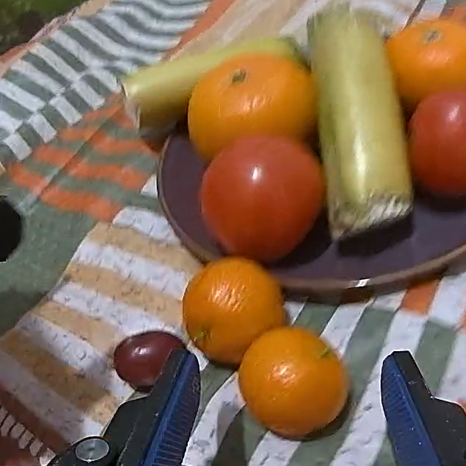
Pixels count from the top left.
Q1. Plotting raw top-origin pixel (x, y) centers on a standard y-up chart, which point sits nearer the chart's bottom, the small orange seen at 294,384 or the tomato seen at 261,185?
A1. the tomato

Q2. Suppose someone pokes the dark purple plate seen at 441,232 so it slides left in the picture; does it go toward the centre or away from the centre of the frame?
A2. toward the centre

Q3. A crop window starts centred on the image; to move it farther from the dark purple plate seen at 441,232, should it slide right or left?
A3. left

